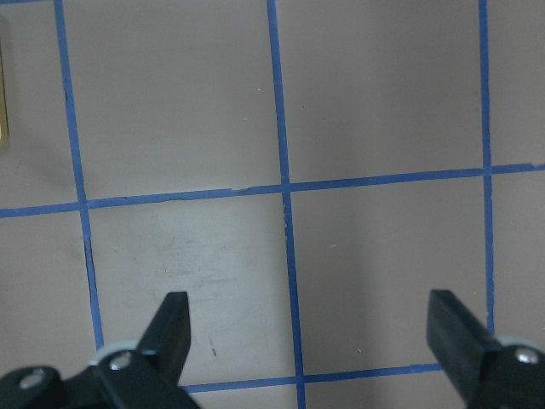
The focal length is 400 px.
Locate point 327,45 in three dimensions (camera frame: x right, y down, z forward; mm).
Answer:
(54, -179, 453)

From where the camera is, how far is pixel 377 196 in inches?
18.49

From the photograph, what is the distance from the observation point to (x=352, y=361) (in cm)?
48.8

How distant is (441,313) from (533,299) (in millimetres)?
444

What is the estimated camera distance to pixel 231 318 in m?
0.481

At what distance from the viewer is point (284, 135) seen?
46.1cm

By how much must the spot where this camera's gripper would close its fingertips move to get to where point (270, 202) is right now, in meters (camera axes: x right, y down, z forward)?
(-0.022, -0.040, 0.309)

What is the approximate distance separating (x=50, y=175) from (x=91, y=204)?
0.057 meters

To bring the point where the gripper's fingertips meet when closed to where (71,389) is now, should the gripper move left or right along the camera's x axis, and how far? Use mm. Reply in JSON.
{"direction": "left", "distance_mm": 62}

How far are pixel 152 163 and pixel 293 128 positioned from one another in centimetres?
16.8

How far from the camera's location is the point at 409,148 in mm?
465

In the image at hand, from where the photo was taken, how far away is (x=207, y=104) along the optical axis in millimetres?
456

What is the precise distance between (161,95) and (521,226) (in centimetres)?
45.1

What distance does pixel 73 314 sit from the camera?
18.77 inches

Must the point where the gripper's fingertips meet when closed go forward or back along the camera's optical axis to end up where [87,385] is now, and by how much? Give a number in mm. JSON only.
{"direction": "back", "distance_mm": 63}

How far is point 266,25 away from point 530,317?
47.0 cm

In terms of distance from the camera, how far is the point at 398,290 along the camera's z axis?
0.480 metres

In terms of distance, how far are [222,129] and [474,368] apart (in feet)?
1.289

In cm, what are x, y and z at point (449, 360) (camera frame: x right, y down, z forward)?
(5.4, 5.0, 12.6)

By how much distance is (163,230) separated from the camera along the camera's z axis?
1.539 ft

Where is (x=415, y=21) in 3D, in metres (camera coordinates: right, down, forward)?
(0.155, -0.206, 0.452)

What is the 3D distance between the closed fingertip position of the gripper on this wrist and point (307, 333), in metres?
0.347
